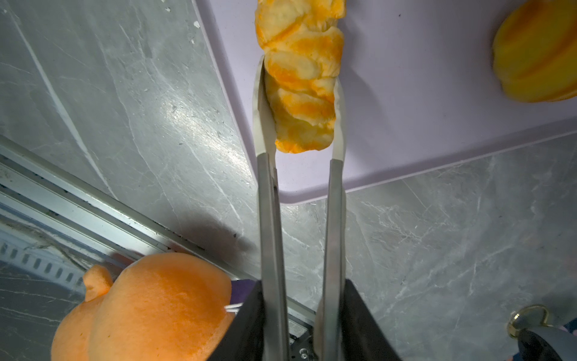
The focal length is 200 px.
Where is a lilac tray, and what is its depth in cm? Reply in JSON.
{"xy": [431, 115], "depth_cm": 19.5}
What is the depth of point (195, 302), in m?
0.174
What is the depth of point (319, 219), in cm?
23.2
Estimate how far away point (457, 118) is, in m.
0.197
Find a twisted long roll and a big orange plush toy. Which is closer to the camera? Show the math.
Twisted long roll: pixel (299, 35), depth ≈ 12.2 cm
Big orange plush toy: pixel (159, 316), depth ≈ 16.1 cm
Comparison: 12.2 < 16.1
Closer to the camera: twisted long roll
